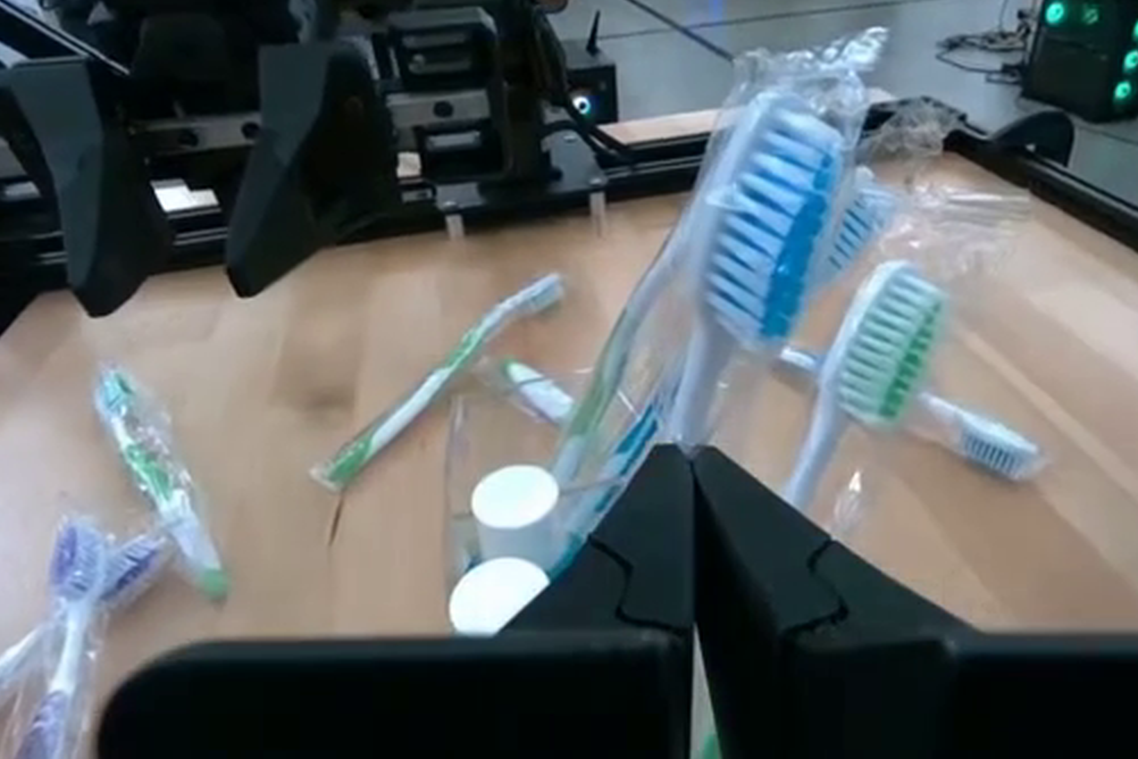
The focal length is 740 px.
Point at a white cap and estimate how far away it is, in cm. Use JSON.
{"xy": [503, 585], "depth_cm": 16.4}
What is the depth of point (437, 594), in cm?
28.1
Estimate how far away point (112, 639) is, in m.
0.27
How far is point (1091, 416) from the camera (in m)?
0.34
